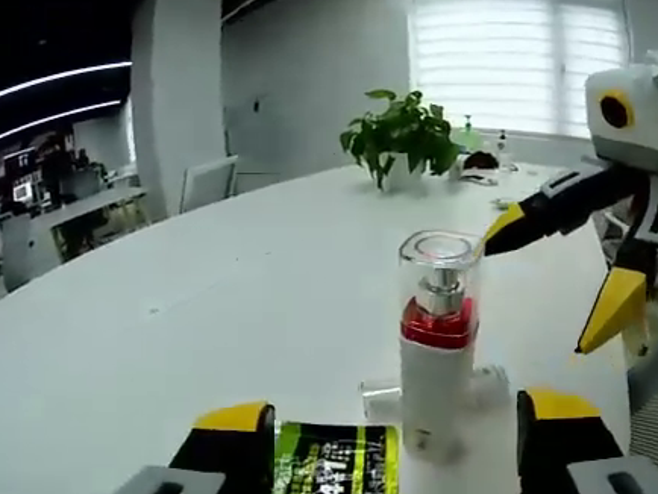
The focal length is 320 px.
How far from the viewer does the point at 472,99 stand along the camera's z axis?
2.06 metres

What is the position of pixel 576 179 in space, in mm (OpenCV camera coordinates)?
(168, -48, 169)

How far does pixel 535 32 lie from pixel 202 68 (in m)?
2.78

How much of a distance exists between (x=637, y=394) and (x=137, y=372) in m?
0.54

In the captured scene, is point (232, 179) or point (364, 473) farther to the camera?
point (232, 179)

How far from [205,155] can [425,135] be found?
2.41 meters

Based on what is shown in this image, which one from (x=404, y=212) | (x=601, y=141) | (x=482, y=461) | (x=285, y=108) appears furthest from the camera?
(x=285, y=108)

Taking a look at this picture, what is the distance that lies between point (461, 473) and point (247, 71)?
3821 mm

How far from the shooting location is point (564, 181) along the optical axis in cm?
17.8

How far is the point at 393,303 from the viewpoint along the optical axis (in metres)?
0.40

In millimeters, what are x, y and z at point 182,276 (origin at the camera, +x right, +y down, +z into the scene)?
(-275, 53, 552)

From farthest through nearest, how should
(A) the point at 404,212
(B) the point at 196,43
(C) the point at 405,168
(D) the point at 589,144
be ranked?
1. (B) the point at 196,43
2. (D) the point at 589,144
3. (C) the point at 405,168
4. (A) the point at 404,212

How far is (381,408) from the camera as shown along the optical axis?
229 millimetres

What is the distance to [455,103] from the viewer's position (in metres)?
2.14

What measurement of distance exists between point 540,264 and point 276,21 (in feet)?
11.52

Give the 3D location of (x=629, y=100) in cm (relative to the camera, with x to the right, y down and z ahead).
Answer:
(16.4, -8.7, 10.5)

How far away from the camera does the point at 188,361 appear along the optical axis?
1.085 feet

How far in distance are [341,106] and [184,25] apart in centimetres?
171.2

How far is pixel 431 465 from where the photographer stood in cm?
18.4

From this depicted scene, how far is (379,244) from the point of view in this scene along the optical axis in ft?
1.95

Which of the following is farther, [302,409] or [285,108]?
[285,108]

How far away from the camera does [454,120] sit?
86.52 inches

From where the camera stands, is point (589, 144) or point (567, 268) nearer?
point (567, 268)
